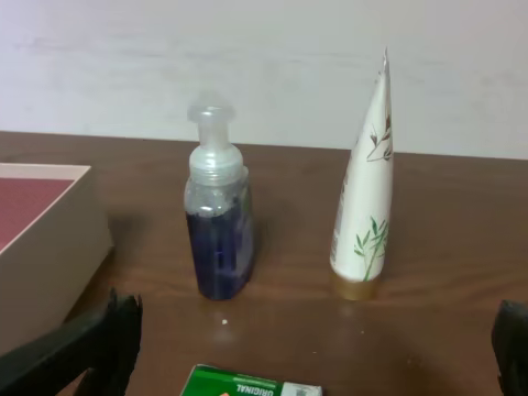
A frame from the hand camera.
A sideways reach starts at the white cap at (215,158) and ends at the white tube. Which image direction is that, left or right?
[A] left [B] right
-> [B] right
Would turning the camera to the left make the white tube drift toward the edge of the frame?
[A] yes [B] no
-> [A] yes
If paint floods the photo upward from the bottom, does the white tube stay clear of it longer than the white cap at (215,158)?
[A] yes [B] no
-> [B] no
